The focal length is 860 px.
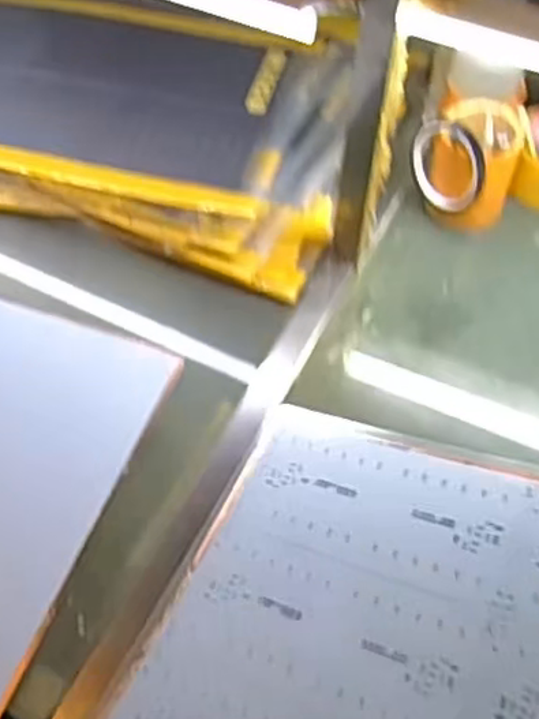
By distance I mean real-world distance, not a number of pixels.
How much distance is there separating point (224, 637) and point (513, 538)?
21.2 centimetres

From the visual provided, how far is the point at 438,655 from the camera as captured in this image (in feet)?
1.908

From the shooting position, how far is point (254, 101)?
3.110 feet

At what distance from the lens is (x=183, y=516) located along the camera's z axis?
2.341 ft

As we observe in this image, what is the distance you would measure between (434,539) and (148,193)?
0.449 metres

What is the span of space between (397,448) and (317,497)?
7.7 cm

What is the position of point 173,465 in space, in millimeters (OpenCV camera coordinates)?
(-81, 88, 727)

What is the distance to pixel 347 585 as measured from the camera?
62.3 centimetres

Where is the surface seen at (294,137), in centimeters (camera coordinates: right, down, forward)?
(2.6, -24.2, 91.1)

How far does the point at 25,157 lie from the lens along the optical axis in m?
0.884

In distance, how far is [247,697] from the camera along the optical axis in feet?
1.911

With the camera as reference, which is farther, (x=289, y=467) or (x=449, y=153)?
(x=449, y=153)

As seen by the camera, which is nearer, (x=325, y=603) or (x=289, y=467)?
(x=325, y=603)

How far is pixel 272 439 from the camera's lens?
2.344ft

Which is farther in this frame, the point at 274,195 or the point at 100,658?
the point at 274,195

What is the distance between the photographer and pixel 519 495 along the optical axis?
2.084 ft

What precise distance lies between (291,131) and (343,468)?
407 millimetres

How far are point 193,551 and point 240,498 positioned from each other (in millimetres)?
54

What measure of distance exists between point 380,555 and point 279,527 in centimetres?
7.8

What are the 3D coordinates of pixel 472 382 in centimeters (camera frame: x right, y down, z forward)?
(18.5, 1.9, 80.2)

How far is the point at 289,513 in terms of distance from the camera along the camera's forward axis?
0.666 metres

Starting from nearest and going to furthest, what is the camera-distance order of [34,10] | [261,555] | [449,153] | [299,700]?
[299,700], [261,555], [449,153], [34,10]

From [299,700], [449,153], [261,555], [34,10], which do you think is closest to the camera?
[299,700]
